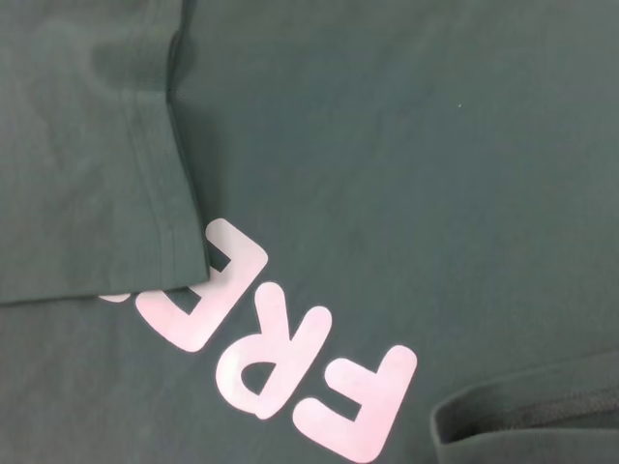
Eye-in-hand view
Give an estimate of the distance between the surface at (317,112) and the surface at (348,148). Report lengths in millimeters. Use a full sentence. The Euclidean distance from the surface at (317,112) to the surface at (348,148) measures 24 mm.
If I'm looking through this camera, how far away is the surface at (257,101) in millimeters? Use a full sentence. Measured from the camera, the surface at (257,101) is 280 mm away.
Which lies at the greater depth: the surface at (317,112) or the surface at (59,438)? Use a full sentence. Of the pair the surface at (317,112) and the surface at (59,438), the one farther out is the surface at (317,112).
